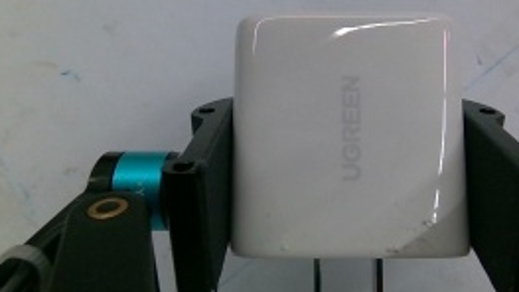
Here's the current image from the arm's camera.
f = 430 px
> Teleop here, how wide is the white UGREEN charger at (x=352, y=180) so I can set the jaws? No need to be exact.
0.05 metres.
